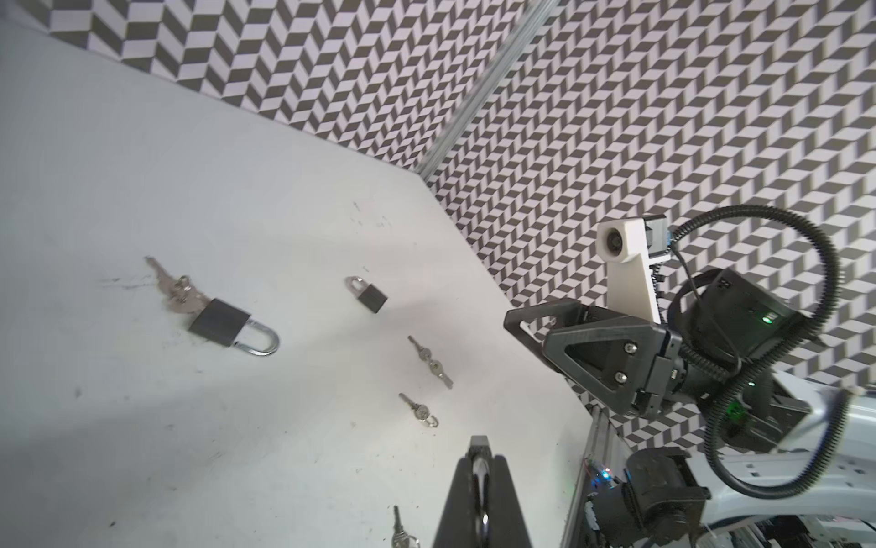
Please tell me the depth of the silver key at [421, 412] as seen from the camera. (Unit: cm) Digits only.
34.1
